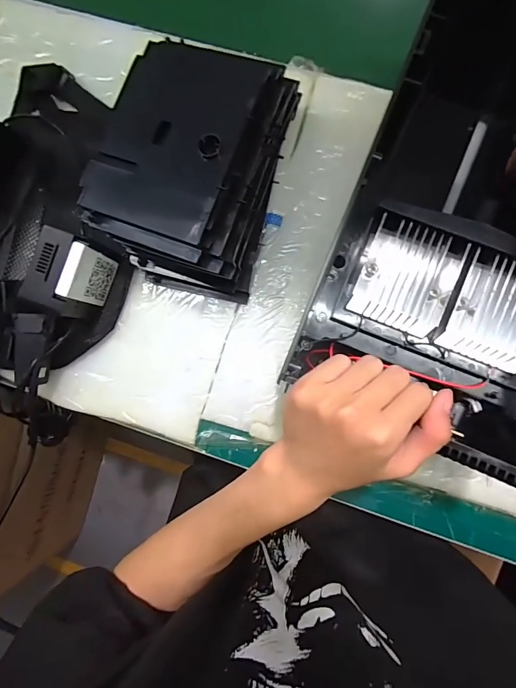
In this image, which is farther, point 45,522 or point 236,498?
point 45,522

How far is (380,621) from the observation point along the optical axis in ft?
1.036

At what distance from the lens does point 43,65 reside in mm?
410

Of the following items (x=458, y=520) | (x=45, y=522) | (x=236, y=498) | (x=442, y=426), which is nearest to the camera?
(x=442, y=426)

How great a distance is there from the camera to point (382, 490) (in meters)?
0.388

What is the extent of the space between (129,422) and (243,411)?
128 mm

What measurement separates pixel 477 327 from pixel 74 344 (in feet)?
1.256

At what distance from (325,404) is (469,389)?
140 millimetres

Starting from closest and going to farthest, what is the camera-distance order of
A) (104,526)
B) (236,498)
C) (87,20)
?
(236,498), (87,20), (104,526)

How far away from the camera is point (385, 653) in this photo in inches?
10.53

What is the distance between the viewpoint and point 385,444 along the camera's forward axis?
21.0 centimetres

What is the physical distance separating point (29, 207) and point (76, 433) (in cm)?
73.6

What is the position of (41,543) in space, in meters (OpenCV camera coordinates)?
(-0.531, 0.489, 0.909)

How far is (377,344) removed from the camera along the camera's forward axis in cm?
29.6

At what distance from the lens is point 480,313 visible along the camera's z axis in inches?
11.07

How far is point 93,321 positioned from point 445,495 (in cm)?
41.4

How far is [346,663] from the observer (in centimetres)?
25.2

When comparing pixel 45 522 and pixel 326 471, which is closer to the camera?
pixel 326 471

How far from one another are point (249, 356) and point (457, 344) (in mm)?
197

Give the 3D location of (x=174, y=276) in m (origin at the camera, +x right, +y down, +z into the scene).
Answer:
(-0.089, -0.072, 0.397)

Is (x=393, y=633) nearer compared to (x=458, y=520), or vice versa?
(x=393, y=633)

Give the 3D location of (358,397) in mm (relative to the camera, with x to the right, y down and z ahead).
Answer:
(61, 33, 226)

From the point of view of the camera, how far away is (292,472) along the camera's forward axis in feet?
0.839
